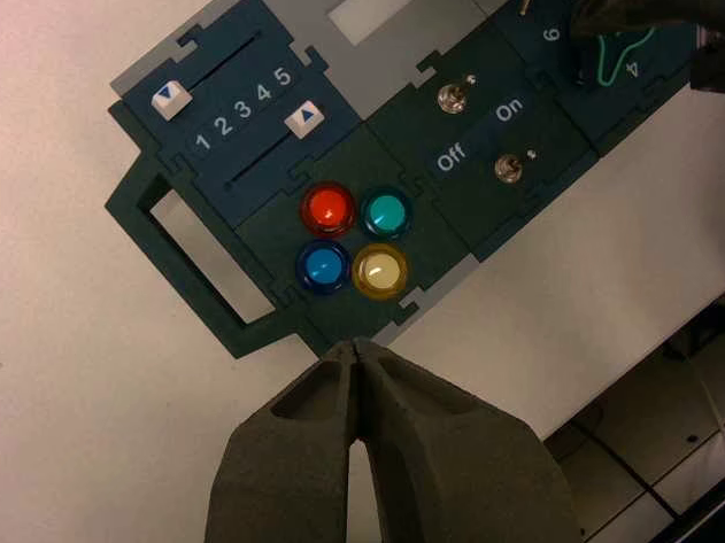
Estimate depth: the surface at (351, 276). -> The surface at (351, 276) sits about 293 millimetres away.
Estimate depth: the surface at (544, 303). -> The surface at (544, 303) sits about 401 millimetres away.
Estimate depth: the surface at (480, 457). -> The surface at (480, 457) sits about 64 millimetres away.
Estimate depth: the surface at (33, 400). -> The surface at (33, 400) sits about 348 millimetres away.
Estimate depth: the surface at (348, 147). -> The surface at (348, 147) sits about 290 millimetres away.
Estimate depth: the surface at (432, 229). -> The surface at (432, 229) sits about 299 millimetres away.
